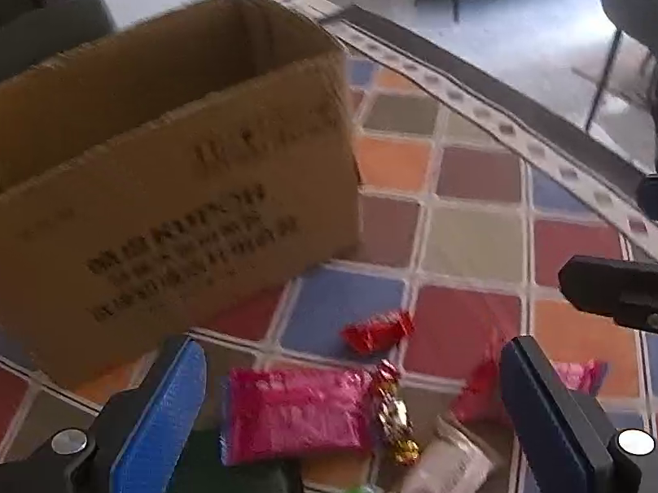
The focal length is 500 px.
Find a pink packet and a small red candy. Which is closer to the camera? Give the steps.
Pink packet: pixel (278, 411), depth ≈ 24.0 cm
Small red candy: pixel (378, 333), depth ≈ 28.0 cm
Comparison: 24.0 < 28.0
Answer: pink packet
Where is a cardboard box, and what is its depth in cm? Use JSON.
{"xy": [169, 168], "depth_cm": 22.5}
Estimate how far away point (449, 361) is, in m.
0.278
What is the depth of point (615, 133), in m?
1.630
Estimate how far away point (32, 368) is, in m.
0.288
